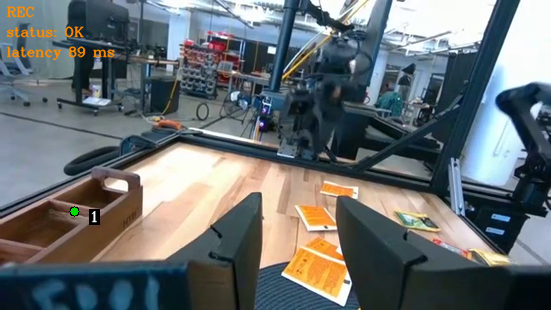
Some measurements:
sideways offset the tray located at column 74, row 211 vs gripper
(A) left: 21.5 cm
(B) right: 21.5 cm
A
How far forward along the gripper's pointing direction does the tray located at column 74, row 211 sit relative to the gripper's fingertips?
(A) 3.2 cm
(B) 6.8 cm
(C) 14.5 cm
C
